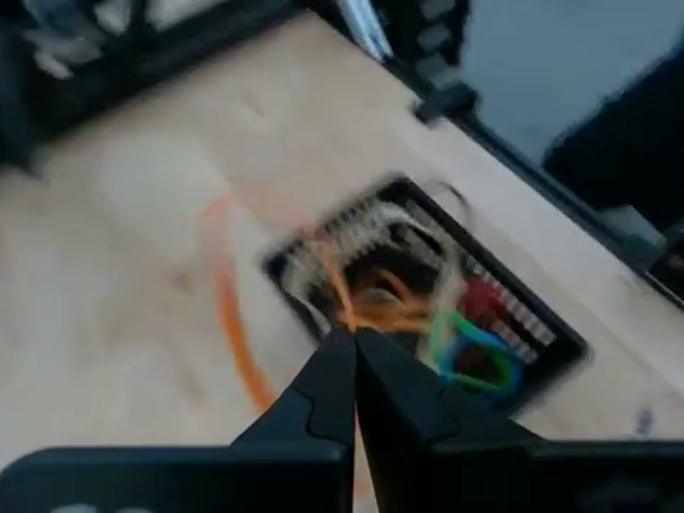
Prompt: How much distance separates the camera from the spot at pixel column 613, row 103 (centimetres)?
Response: 70.5 centimetres

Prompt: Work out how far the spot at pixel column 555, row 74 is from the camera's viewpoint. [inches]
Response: 59.7 inches

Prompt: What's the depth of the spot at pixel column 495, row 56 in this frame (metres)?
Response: 1.582 metres

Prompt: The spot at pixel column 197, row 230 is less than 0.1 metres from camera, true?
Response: no

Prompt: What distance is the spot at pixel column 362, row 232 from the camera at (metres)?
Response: 0.301 metres

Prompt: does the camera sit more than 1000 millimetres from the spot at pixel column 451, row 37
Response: no

